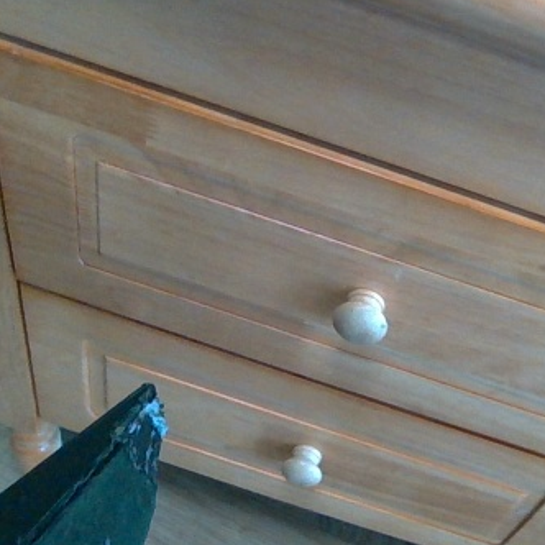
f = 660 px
Robot, how far are your fingertips from the round pale knob @ <360, 320>, in cm?
Answer: Approximately 19.4 centimetres.
